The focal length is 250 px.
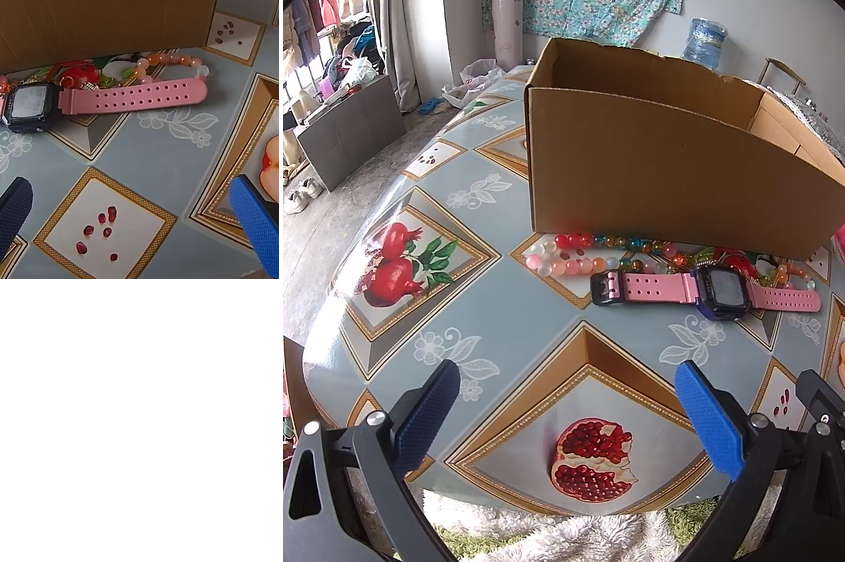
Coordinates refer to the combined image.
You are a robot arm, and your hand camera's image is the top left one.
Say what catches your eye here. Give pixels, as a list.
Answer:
- box [62,10]
- beads [166,62]
- watch [78,102]

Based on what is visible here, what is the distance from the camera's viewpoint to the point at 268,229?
0.07 meters

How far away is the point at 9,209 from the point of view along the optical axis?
82 mm

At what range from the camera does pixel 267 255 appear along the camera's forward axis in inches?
2.70

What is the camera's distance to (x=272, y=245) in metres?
0.07
